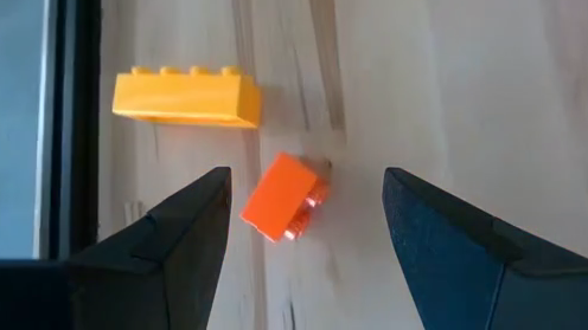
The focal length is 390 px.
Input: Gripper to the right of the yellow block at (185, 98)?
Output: yes
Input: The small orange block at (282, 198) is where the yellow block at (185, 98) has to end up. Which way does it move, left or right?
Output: right
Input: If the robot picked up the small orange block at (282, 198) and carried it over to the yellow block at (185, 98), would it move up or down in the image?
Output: up
